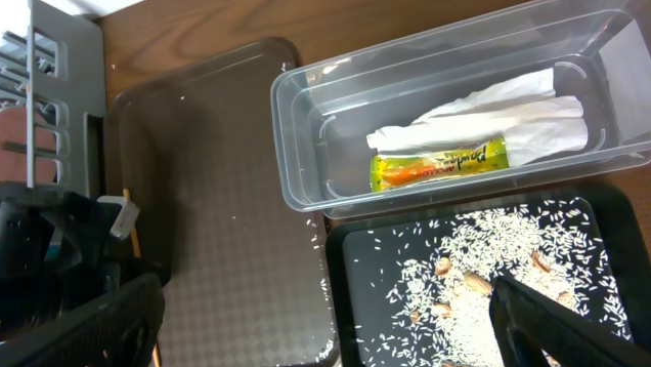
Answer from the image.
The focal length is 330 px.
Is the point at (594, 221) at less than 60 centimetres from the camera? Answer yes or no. Yes
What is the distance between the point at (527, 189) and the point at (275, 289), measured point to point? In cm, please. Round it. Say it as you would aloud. Twenty-nine centimetres
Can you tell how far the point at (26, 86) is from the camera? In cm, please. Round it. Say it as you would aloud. Forty centimetres
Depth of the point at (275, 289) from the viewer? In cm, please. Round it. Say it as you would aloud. Thirty-nine centimetres
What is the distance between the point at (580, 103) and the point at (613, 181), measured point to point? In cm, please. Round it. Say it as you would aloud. Eight centimetres
